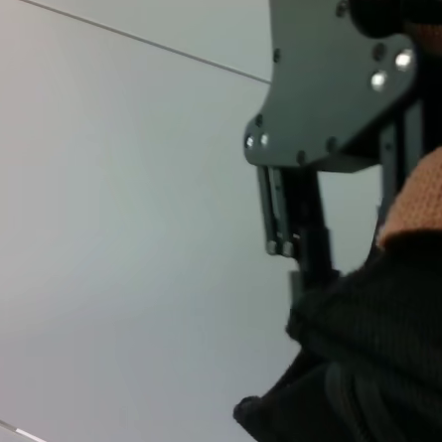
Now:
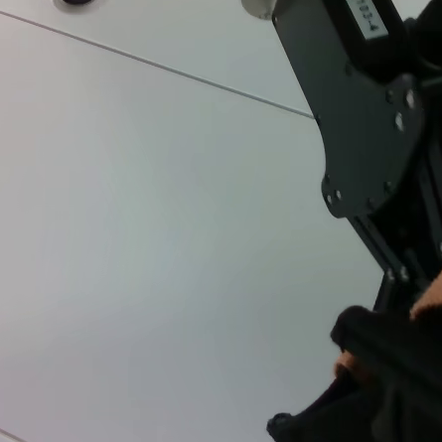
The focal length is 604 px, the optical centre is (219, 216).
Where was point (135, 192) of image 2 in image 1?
[114, 164]
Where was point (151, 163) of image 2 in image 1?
[130, 134]
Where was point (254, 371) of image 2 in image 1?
[237, 345]
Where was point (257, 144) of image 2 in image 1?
[239, 115]
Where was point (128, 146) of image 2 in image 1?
[106, 117]
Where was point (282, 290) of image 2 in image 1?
[265, 263]
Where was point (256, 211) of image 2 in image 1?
[238, 182]
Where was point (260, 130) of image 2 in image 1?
[242, 100]
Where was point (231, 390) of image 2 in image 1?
[214, 364]
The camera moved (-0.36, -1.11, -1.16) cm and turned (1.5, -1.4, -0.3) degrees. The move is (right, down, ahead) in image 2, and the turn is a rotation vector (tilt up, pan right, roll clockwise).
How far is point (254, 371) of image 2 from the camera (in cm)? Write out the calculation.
In image 1: (237, 345)
Lens distortion: small
With the camera's turn undone = (237, 345) rotated by (-1.5, 1.4, 0.3) degrees = (251, 362)
Parallax in y = 362 - 371 = -9 px, too small to triangulate
Depth ≈ 49.4 cm
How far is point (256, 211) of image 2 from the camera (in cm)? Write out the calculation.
In image 1: (238, 182)
Lens distortion: small
With the camera's turn undone = (238, 182) rotated by (-1.5, 1.4, 0.3) degrees = (253, 198)
Parallax in y = 198 - 211 = -13 px
Pixels from centre = 198 - 216 = -18 px
Depth = (focal length * move down - pixels from centre * move ahead) / parallax = (604 * (-1.11) - (-18) * (-1.16)) / (-13) = (-670.44 - 20.88) / (-13) = -691.32 / (-13) = 53.2 cm
